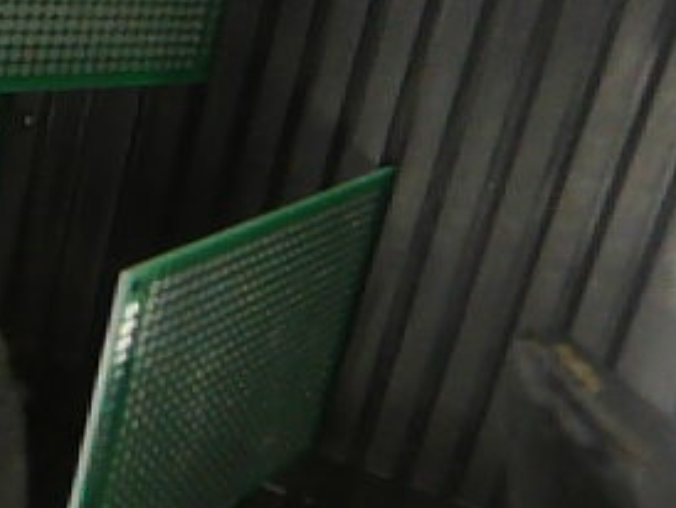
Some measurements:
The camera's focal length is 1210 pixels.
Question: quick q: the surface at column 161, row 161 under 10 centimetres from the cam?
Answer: no

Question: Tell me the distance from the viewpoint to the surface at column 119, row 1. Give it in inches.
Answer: 7.8 inches

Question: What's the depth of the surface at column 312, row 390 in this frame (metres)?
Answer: 0.231 metres

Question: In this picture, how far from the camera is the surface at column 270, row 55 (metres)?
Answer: 0.219 metres

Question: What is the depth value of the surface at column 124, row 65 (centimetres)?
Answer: 20.5 centimetres

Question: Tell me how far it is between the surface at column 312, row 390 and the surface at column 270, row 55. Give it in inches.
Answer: 2.5 inches

